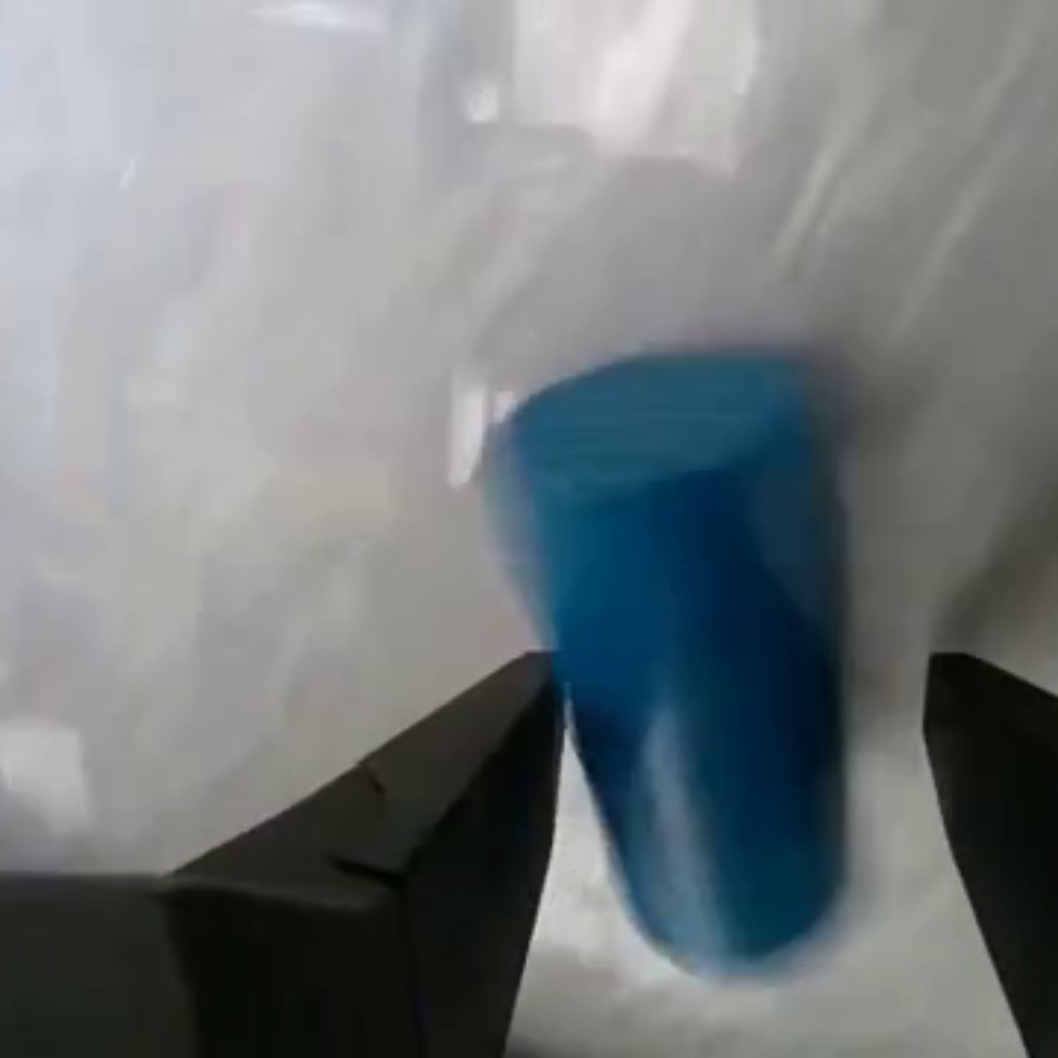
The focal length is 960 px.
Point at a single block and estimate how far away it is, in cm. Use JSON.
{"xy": [683, 662], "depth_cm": 9.3}
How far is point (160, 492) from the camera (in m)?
0.124
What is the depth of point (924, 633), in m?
0.111
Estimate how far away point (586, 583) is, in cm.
9.2
